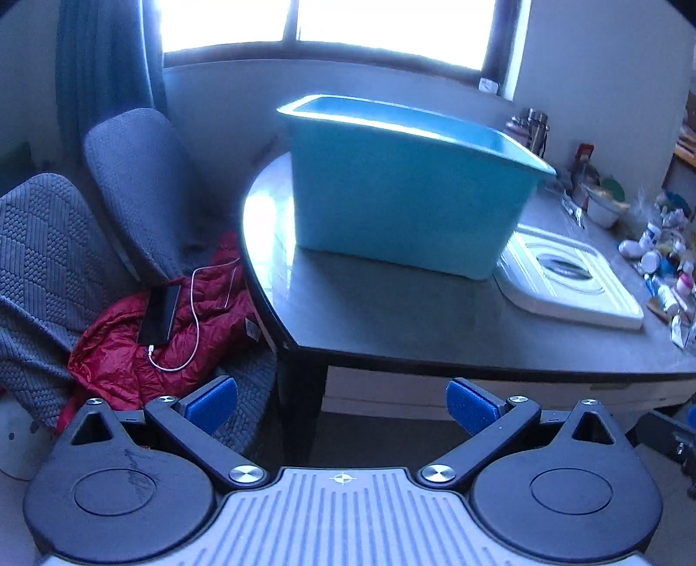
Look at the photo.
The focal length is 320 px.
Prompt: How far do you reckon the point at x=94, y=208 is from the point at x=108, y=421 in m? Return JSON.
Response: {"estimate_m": 0.701}

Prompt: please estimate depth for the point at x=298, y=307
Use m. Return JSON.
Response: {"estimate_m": 0.342}

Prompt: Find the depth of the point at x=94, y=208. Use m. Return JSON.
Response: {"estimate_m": 0.525}

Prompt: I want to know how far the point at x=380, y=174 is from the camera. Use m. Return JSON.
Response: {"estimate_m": 0.326}

